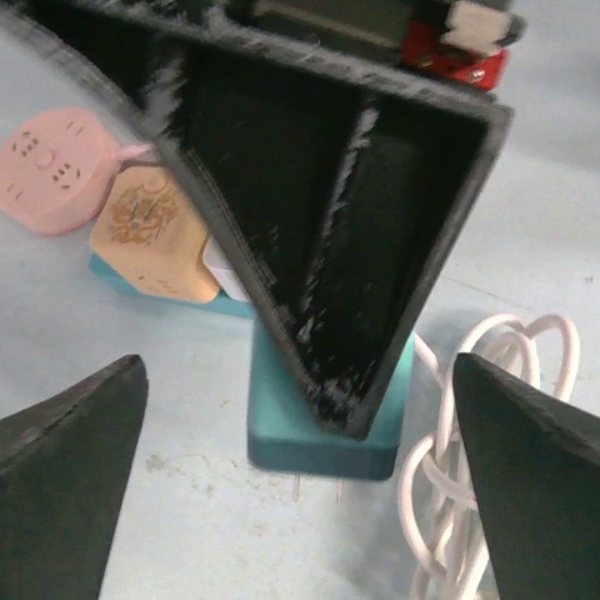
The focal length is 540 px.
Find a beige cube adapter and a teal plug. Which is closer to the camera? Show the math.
Beige cube adapter: pixel (148, 234), depth ≈ 27.8 cm
Teal plug: pixel (288, 444), depth ≈ 13.5 cm
Comparison: 13.5 < 27.8
Closer: teal plug
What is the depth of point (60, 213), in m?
0.395
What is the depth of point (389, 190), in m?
0.105
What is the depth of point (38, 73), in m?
0.500
